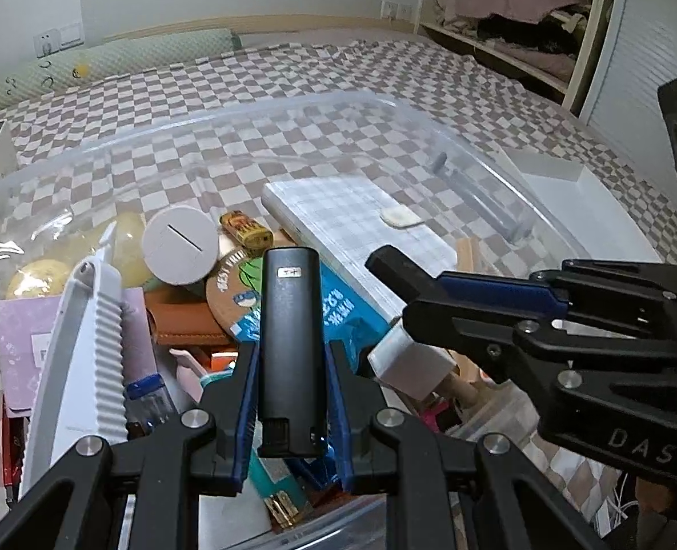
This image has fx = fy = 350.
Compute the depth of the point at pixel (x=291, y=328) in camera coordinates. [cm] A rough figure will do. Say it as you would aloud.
eleven centimetres

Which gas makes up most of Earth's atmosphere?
Nitrogen

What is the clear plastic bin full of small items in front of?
A bed with a checkered cover

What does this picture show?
A black gripper holds a slim dark object over a clear plastic bin full of assorted small items, with a checkered bedspread behind it.

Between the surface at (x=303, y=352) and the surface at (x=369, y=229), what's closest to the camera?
the surface at (x=303, y=352)

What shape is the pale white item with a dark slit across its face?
It is round, like a disc.

